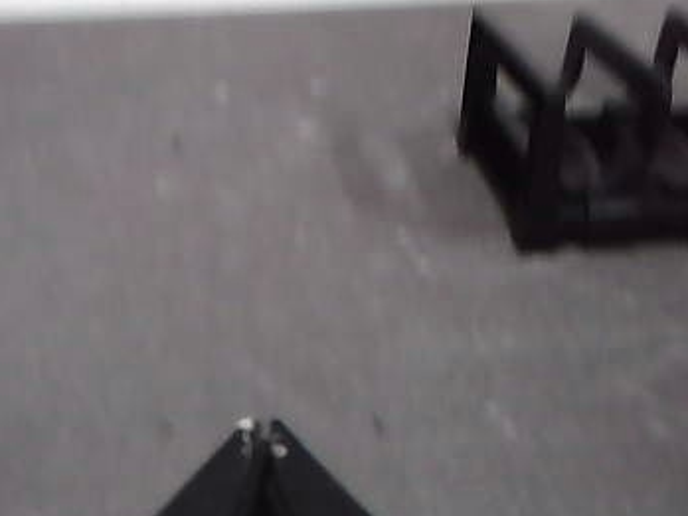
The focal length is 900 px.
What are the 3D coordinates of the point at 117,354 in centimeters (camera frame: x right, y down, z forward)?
(-8.9, 3.8, 34.6)

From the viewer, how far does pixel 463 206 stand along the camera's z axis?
458mm

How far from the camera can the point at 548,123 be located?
401 millimetres

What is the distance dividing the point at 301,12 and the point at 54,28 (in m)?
0.20

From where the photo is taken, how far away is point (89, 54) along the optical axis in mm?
650

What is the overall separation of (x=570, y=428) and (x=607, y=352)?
0.05 m

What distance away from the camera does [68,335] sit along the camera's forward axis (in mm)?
355

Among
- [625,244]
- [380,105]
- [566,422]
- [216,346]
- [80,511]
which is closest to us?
[80,511]

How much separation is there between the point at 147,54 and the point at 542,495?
1.543ft

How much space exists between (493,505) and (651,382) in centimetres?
9.0

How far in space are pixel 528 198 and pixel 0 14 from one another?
0.53 meters

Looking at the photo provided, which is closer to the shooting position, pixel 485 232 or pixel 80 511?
pixel 80 511

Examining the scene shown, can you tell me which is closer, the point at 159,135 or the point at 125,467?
the point at 125,467

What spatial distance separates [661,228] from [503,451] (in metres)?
0.17

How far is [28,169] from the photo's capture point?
485mm

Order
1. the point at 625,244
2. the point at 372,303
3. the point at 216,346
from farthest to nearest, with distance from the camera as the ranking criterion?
the point at 625,244 → the point at 372,303 → the point at 216,346

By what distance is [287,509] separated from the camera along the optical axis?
101 millimetres

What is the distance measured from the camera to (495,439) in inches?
12.36

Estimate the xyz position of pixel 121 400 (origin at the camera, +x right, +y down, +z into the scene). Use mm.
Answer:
(-82, 52, 323)

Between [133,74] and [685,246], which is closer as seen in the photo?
[685,246]

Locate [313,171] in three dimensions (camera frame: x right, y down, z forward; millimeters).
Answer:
(-17, -48, 490)

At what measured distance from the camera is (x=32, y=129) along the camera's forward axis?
1.740ft

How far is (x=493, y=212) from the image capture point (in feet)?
1.49
